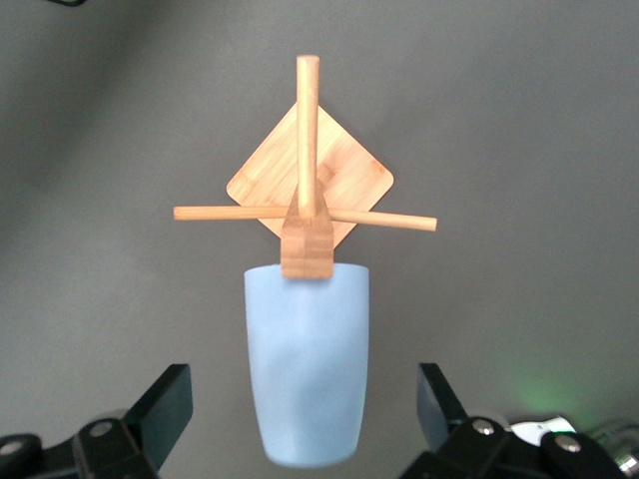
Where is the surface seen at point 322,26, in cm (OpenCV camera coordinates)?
(0.1, -26.5, 47.4)

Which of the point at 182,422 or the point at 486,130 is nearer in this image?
the point at 182,422

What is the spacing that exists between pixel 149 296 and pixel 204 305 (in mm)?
78

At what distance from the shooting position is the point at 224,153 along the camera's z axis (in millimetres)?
504

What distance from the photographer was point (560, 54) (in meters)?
0.491

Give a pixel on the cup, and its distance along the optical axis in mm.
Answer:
(305, 359), 204 mm

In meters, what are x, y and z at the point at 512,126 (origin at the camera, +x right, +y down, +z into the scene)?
(0.253, -0.153, 0.509)

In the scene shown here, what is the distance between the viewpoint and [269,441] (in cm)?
21.6

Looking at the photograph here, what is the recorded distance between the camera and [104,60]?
0.473 meters

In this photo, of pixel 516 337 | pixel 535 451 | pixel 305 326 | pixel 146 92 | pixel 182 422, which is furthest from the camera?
pixel 516 337

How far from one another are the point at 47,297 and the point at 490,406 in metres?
0.680

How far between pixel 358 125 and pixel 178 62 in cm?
23.9

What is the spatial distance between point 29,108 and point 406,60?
0.480 meters

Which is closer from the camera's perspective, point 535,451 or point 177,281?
point 535,451

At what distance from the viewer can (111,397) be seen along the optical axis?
577 mm

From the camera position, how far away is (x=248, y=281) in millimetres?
228

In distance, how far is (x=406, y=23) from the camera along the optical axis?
0.477m

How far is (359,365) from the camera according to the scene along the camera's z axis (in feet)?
0.725
